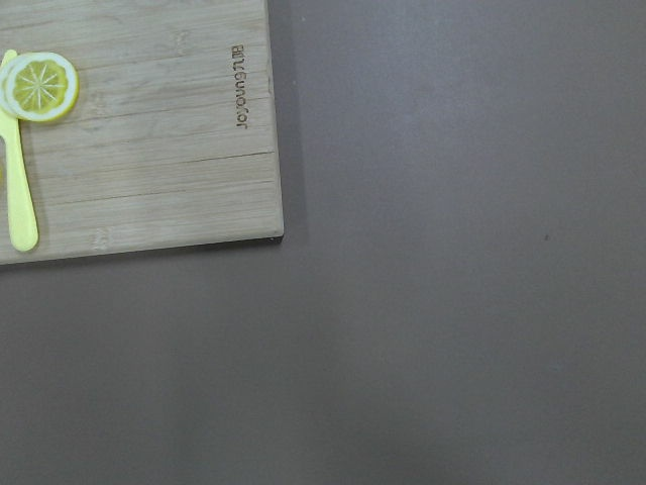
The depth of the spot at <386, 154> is 370 millimeters.
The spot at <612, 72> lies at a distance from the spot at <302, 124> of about 244 millimeters.
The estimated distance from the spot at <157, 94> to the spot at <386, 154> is 191 millimeters.
